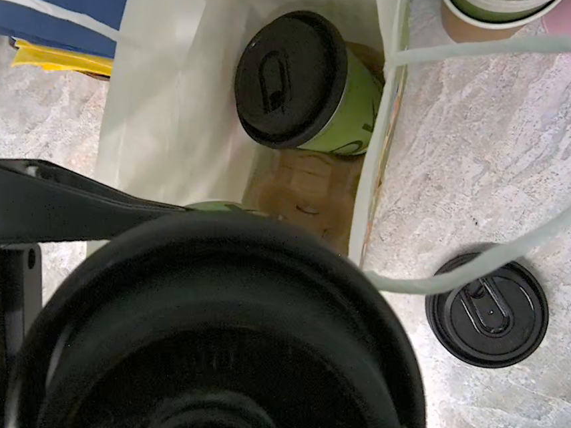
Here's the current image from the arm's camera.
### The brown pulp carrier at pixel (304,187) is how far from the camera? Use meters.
0.412

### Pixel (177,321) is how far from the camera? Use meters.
0.076

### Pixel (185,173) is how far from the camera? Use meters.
0.264

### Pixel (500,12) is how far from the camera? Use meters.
0.323

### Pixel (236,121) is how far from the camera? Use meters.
0.332

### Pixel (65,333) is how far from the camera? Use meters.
0.085

